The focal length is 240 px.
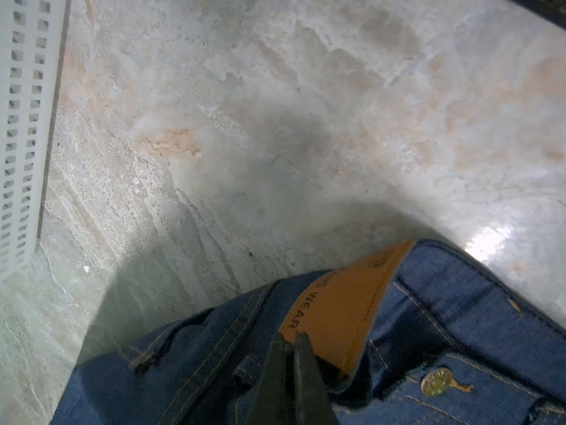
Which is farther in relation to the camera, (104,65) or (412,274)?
(104,65)

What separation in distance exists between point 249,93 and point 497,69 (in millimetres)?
132

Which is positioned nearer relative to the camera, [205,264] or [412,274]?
[412,274]

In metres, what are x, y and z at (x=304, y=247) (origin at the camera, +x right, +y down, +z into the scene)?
(0.015, 0.023, 0.166)

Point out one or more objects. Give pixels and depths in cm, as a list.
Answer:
- brass button (435, 383): 15.2 cm

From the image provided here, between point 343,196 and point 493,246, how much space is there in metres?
0.086

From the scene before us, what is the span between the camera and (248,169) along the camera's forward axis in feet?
0.541

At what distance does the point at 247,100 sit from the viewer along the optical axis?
15.4 cm

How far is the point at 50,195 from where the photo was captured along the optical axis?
0.229 m

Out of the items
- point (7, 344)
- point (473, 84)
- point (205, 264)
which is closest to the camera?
point (473, 84)

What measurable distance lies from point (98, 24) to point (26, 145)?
0.108m

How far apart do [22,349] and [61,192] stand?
9.57 inches

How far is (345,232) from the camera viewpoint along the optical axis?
0.510ft

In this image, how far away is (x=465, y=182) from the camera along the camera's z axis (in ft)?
0.427

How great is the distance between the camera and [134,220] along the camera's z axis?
20.6 cm

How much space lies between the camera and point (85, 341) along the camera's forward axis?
0.269 metres

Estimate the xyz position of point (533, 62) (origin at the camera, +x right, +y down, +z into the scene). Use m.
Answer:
(0.118, -0.066, 0.111)

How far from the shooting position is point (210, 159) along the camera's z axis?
0.564 ft
